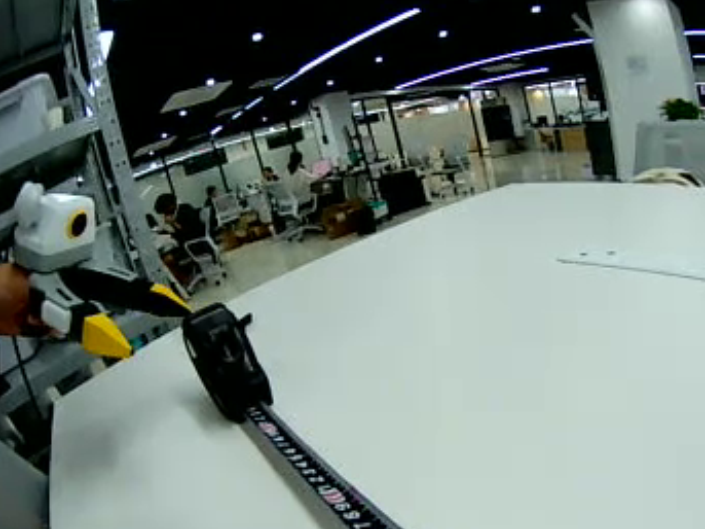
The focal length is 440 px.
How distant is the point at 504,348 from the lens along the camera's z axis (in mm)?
316

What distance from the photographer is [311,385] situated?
0.346 metres

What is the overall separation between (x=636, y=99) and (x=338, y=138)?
3.969m

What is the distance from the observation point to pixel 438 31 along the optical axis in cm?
542.1

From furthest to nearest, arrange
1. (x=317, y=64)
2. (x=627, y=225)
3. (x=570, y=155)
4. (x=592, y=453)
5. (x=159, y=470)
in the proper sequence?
(x=317, y=64)
(x=570, y=155)
(x=627, y=225)
(x=159, y=470)
(x=592, y=453)

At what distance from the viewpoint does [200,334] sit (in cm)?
32.1

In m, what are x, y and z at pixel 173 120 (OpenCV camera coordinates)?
(-2.604, -2.221, 5.808)

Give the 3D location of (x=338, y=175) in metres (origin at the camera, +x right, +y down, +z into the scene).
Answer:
(-0.197, -1.172, 5.659)

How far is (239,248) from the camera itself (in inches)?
235.79

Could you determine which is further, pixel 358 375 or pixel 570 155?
pixel 570 155

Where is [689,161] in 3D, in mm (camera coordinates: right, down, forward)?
(865, -332, 880)

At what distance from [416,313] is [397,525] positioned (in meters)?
0.275

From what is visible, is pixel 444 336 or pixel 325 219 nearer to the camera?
pixel 444 336

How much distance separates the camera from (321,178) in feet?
18.955

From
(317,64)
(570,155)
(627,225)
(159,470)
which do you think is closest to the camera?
(159,470)

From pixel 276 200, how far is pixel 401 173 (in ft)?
5.754

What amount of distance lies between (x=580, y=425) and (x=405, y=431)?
0.108m

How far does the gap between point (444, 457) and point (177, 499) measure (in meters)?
0.179

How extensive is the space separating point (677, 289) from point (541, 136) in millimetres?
6038

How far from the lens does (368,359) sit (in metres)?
0.364

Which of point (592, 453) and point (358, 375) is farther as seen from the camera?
point (358, 375)

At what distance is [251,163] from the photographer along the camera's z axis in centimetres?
612.7

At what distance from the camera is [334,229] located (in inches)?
201.87
